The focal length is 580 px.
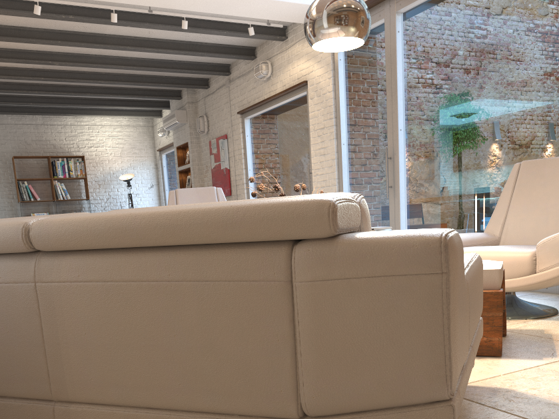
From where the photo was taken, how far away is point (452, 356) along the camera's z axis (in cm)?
124

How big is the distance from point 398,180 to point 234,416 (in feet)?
15.9

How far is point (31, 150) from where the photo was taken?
1207 centimetres

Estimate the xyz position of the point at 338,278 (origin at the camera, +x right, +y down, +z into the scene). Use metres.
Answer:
(0.13, 0.16, 1.31)

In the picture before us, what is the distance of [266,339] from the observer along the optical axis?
140 centimetres

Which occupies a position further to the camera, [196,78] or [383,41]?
[196,78]

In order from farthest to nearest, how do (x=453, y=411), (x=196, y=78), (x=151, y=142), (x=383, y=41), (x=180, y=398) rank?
(x=151, y=142), (x=196, y=78), (x=383, y=41), (x=180, y=398), (x=453, y=411)

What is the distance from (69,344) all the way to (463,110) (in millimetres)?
4494

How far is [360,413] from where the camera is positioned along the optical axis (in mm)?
1320

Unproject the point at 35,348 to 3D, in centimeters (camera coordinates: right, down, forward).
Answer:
(-72, 40, 168)

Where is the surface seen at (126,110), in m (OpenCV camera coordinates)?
(-3.07, -1.93, 12.29)

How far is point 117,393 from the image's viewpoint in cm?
157

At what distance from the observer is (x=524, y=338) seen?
296cm

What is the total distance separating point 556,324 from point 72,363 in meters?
2.74

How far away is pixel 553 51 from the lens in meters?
4.57

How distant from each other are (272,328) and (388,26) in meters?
5.28

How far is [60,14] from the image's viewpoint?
659cm

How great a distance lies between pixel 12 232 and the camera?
5.51ft

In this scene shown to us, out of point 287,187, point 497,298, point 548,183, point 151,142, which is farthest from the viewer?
point 151,142

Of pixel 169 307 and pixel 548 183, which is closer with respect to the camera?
pixel 169 307

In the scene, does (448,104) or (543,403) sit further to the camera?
(448,104)

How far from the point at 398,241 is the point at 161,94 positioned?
32.9 feet

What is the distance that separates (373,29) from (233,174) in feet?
12.4
